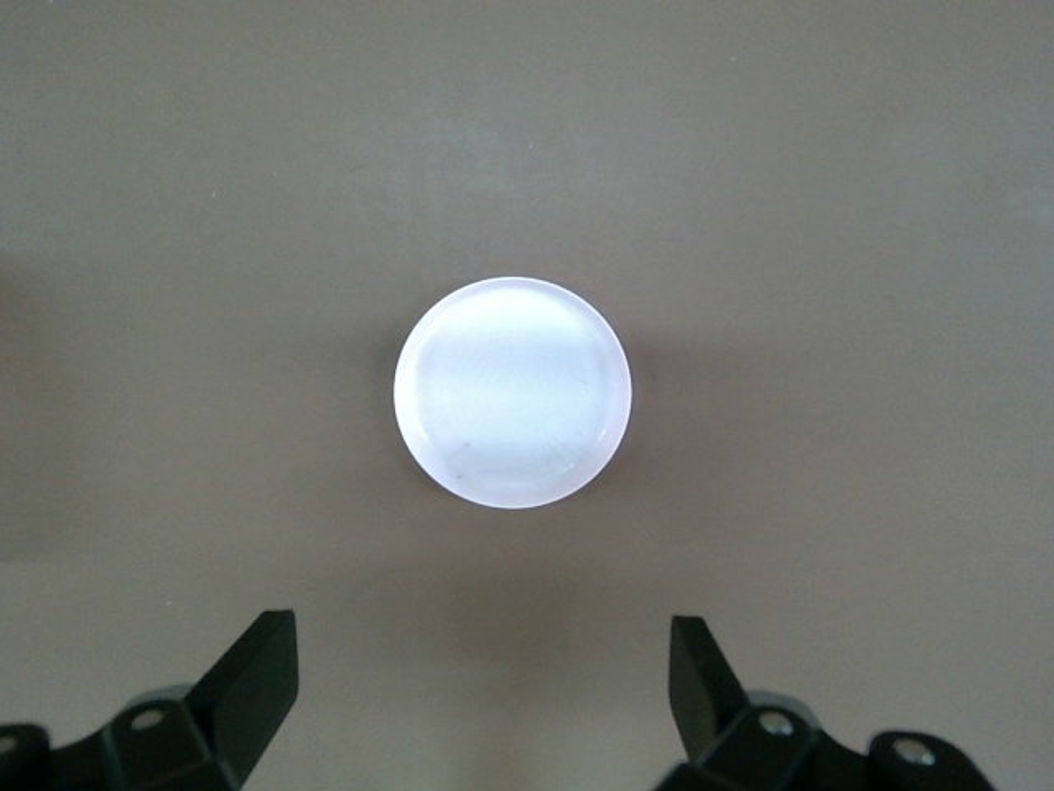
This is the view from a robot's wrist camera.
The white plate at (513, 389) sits 50.8 centimeters from the camera.
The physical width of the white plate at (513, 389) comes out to 18.5 centimeters.
